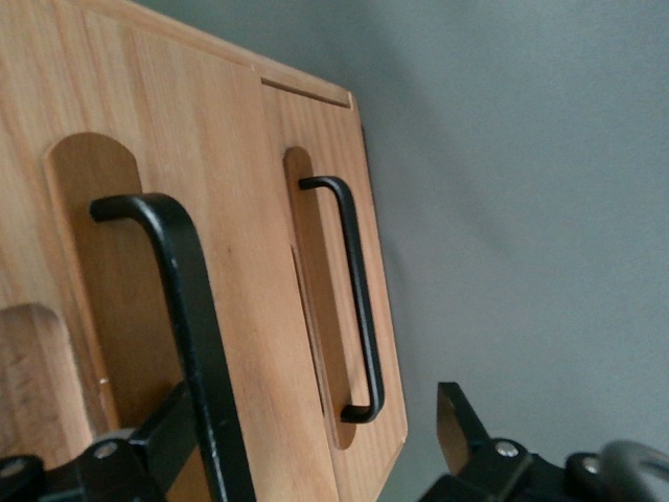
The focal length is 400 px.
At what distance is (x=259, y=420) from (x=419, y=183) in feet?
0.809

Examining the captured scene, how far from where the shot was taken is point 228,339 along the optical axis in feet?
0.580

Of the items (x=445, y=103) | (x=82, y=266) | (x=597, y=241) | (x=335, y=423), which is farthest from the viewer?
(x=445, y=103)

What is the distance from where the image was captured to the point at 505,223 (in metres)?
0.335

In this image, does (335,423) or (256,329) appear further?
(335,423)

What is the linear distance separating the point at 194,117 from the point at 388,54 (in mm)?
234

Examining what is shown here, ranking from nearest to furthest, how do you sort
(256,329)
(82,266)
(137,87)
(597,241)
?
(82,266), (137,87), (256,329), (597,241)

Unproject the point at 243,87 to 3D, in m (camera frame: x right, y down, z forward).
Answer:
(-0.050, -0.086, 0.209)

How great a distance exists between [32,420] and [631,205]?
362 millimetres

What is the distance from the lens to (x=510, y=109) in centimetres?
31.7

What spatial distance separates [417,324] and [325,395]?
0.159 metres

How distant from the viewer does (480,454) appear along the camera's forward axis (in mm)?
93

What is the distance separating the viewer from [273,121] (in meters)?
0.238

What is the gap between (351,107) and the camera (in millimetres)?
360

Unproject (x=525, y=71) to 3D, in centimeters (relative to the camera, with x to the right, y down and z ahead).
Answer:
(14.3, -13.9, 30.8)

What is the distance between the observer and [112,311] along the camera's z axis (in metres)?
0.125

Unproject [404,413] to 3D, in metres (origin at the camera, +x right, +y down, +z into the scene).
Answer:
(0.065, 0.164, 0.405)

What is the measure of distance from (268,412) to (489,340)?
0.234 meters

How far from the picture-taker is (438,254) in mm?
364

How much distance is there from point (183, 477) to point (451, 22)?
13.91 inches

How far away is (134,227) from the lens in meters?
0.135

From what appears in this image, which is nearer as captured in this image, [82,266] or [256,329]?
[82,266]

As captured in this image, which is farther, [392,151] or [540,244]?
[392,151]
